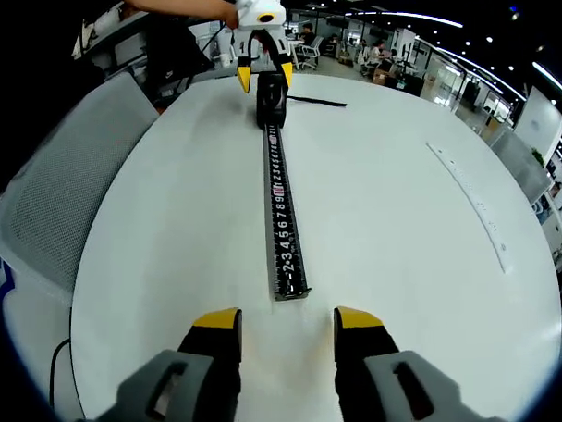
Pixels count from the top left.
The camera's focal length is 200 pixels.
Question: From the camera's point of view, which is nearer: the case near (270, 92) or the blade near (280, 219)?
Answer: blade

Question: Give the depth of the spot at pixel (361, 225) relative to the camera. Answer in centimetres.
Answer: 18.3

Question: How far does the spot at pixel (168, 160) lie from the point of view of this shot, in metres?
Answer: 0.245

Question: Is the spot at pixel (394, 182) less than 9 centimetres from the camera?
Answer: No

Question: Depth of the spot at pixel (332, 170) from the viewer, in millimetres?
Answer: 232

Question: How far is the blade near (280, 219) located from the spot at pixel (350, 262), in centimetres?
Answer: 7.2

